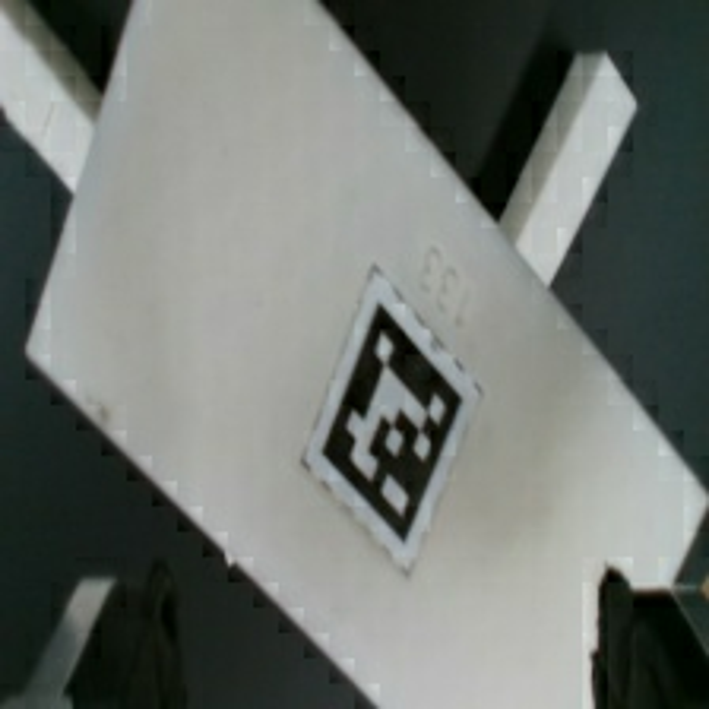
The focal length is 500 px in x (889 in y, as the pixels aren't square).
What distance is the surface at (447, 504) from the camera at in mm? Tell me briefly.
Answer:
Approximately 97 millimetres.
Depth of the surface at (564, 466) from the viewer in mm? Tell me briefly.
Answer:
97 millimetres, roughly.
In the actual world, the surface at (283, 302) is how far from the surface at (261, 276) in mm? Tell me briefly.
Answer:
Roughly 5 millimetres in a straight line.
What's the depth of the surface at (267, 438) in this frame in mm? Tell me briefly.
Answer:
Approximately 94 millimetres.
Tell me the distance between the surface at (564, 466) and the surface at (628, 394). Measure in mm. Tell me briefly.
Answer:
I'd say 14 millimetres.
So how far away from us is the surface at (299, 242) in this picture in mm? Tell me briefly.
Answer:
Estimated at 89 millimetres.
